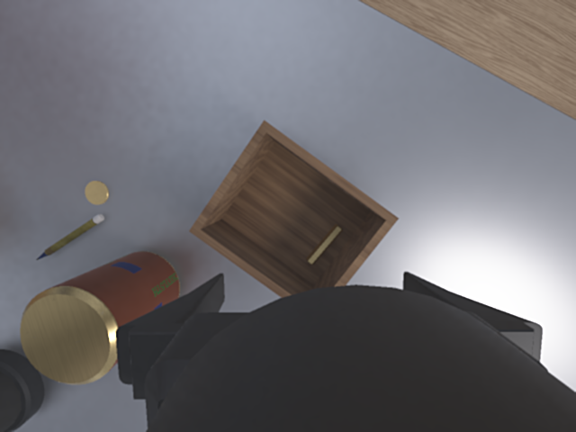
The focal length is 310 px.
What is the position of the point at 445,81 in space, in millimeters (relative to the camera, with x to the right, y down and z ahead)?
(142, -121, 278)

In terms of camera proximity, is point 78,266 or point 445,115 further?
point 78,266

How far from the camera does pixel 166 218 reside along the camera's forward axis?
0.312m

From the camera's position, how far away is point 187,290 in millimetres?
321

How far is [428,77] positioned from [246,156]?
183mm

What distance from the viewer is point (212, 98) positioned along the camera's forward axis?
29.4 centimetres

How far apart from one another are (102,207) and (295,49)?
24.7 cm

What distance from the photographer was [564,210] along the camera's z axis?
285mm

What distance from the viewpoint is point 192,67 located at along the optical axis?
0.957ft

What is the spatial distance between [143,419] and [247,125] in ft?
1.120

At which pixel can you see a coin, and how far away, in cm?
(96, 193), 31.2 cm

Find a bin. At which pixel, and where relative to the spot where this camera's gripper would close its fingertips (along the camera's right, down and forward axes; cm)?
(290,217), offset (-1.0, -3.3, 15.0)

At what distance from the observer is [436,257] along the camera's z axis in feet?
0.979

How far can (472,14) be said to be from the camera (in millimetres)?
945

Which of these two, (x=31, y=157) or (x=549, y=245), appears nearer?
(x=549, y=245)

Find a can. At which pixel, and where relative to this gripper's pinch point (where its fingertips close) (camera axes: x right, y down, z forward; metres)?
(93, 315), offset (-0.145, 0.034, 0.060)

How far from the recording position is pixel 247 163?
9.51 inches

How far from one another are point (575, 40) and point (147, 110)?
126.8 cm

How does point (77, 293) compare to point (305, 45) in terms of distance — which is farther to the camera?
point (305, 45)

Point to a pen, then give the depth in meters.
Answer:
(72, 236), 0.314 meters

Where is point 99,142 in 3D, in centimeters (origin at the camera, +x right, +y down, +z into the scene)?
(-18.8, -7.3, 30.7)
